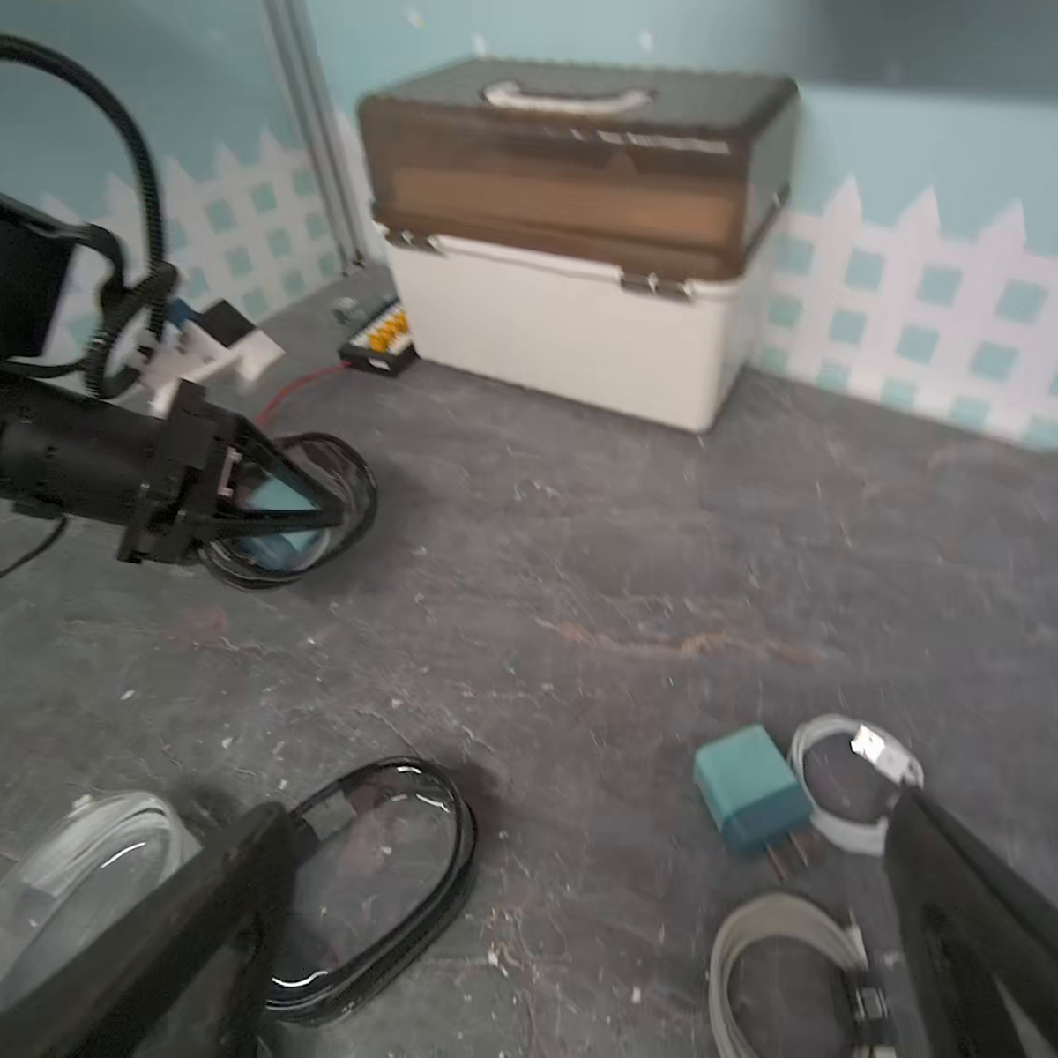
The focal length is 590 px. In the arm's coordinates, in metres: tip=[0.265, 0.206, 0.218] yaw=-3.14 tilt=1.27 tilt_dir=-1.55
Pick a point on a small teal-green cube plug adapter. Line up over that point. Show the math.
Small teal-green cube plug adapter: at (753, 795)
Where the gripper would land: (622, 1046)
Offset right in the image: about 0.067 m
Offset up in the image: about 0.084 m
Image right, in the arm's axes = (cos(yaw), sin(yaw)) = (cos(-3.14), sin(-3.14)) = (-1.000, -0.002)
Image up, in the arm's axes = (-sin(yaw), cos(yaw)) = (0.002, -1.000)
Move = offset right * image right + offset up * image up = 0.067 * (-1.000, -0.002) + 0.084 * (0.002, -1.000) = (-0.067, -0.084) m
New position = tip + move = (0.265, 0.206) + (-0.067, -0.084) = (0.198, 0.122) m
Distance to move = sqrt((-0.067)^2 + (-0.084)^2) = 0.107 m
Lined up before moving (within 0.02 m)? 0.107 >= 0.02, so no
